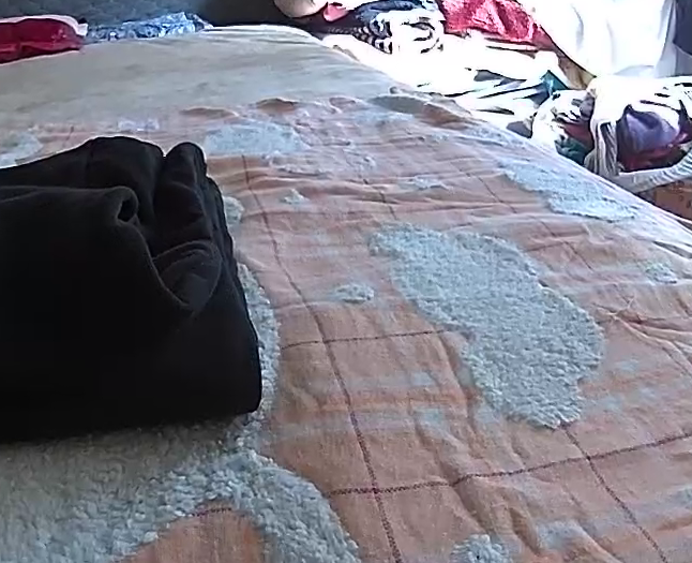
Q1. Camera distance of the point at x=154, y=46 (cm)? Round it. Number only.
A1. 146

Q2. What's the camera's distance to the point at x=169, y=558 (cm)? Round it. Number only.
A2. 16

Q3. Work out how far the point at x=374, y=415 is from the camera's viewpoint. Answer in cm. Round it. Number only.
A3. 21

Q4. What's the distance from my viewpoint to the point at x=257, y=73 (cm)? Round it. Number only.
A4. 97

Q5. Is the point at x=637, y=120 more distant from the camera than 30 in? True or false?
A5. true

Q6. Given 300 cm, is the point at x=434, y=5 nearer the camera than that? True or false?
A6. true

